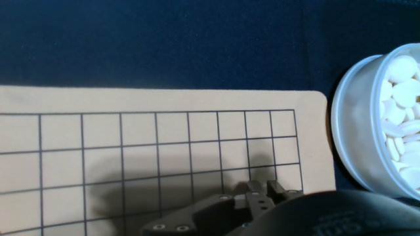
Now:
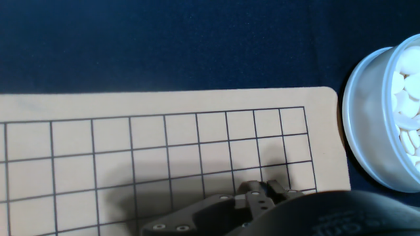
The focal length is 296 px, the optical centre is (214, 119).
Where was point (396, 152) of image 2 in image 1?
[382, 158]
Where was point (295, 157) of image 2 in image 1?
[284, 159]
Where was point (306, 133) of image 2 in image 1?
[295, 136]
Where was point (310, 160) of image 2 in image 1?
[298, 162]
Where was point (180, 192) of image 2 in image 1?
[169, 190]
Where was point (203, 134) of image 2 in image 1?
[194, 133]
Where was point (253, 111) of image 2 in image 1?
[245, 112]
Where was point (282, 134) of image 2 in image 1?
[272, 136]
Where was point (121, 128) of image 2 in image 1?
[111, 124]
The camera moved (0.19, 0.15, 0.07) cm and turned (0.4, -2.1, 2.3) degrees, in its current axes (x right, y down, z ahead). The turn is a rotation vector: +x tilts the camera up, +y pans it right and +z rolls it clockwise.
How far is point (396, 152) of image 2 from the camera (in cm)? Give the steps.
Same point in image 1: (382, 158)
Lens distortion: small
Without the rotation = (382, 158) rotated by (-0.4, 2.1, -2.3) degrees = (398, 154)
Shift in x = 398 - 396 = 2 px, too small to triangulate
Depth by eye ≈ 21.2 cm
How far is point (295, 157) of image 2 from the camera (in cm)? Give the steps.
Same point in image 1: (284, 159)
Lens distortion: small
Without the rotation = (284, 159) rotated by (-0.4, 2.1, -2.3) degrees = (297, 158)
Shift in x = 297 - 295 = 2 px, too small to triangulate
Depth by eye ≈ 24.2 cm
